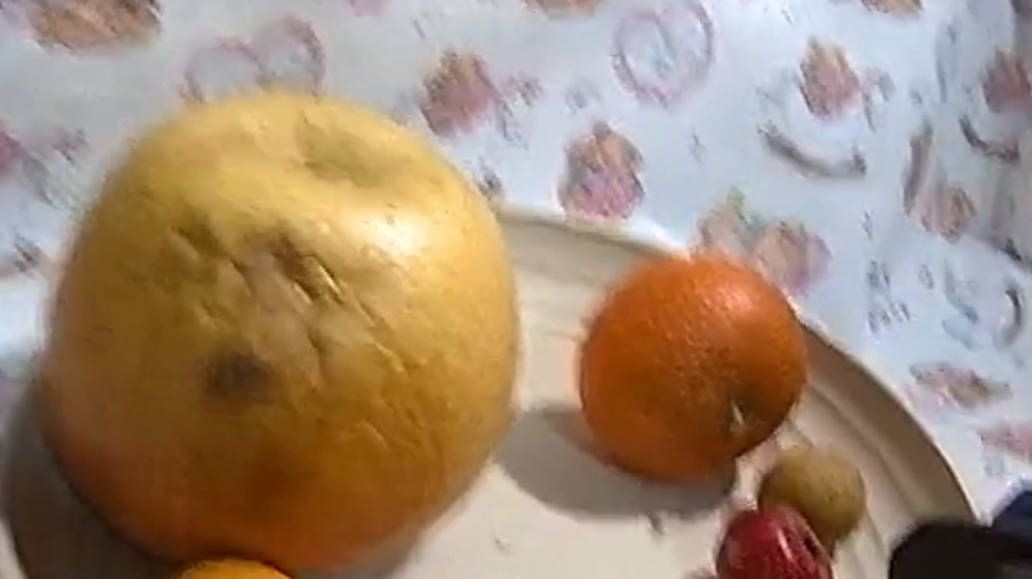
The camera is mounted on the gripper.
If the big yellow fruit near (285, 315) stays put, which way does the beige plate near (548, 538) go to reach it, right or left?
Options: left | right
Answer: left
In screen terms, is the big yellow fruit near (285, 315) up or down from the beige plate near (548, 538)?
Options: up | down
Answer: up
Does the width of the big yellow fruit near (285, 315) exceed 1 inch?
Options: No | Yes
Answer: Yes
